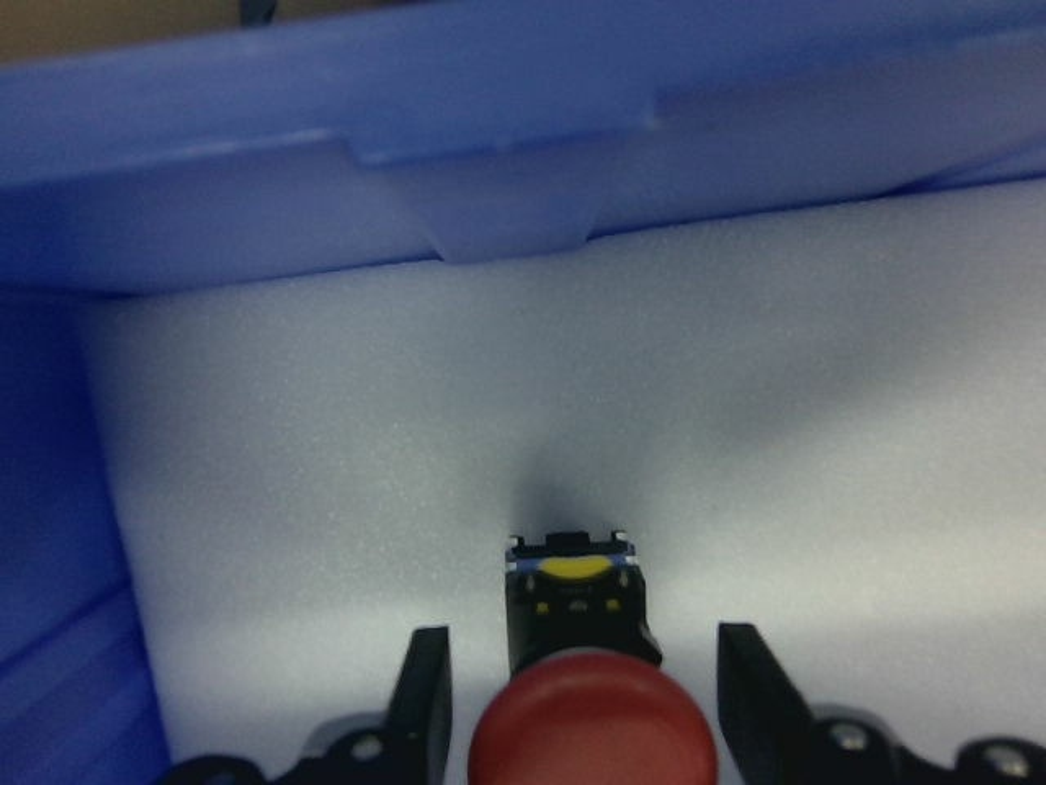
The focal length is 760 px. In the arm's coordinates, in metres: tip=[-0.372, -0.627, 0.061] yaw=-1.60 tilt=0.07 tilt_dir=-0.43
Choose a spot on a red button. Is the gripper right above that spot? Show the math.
Red button: pixel (587, 726)
Where the gripper would land: (582, 666)
Offset right in the image ≈ -0.003 m
Offset up in the image ≈ 0.010 m (as if seen from straight overhead; perspective puts the point's pixel below the landing spot)
Image right, in the arm's axes = (cos(yaw), sin(yaw)) = (cos(-1.60), sin(-1.60)) = (-0.029, -1.000)
Image up, in the arm's axes = (-sin(yaw), cos(yaw)) = (1.000, -0.029)
Move = offset right * image right + offset up * image up = -0.003 * (-0.029, -1.000) + 0.010 * (1.000, -0.029) = (0.010, 0.003) m
Target = tip + move = (-0.372, -0.627) + (0.010, 0.003) = (-0.362, -0.624) m
Distance to move = sqrt(0.010^2 + 0.003^2) = 0.010 m
Lined up (within 0.02 m)? 0.010 < 0.02, so yes
